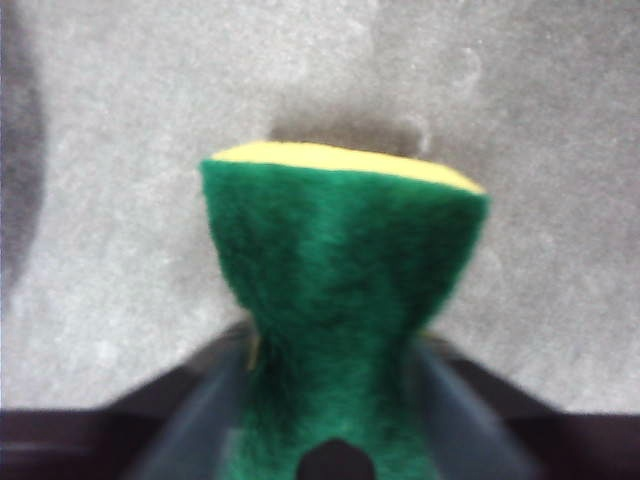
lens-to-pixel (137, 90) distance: 5.3 in.
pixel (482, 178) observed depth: 5.3 in.
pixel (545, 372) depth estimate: 5.5 in.
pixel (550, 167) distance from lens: 5.2 in.
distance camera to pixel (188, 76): 5.3 in.
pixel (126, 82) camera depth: 5.3 in.
